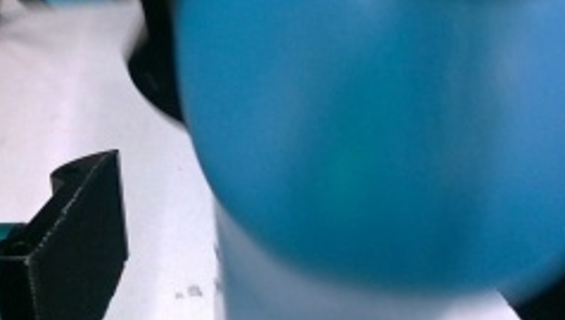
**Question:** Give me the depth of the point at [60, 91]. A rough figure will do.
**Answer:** Around 37 cm

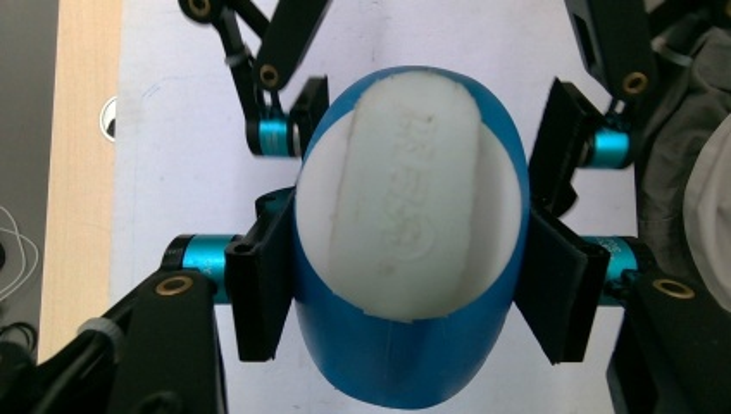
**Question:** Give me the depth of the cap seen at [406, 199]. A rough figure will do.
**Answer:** Around 7 cm

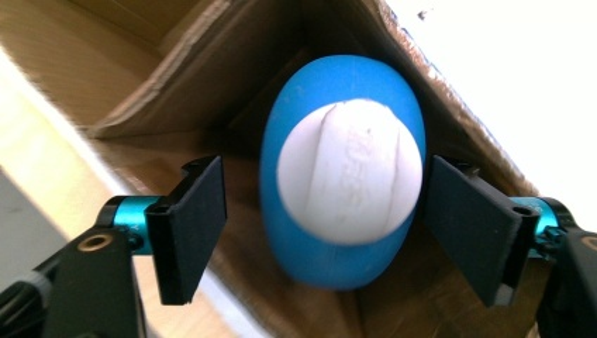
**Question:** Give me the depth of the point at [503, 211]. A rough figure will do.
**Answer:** Around 7 cm

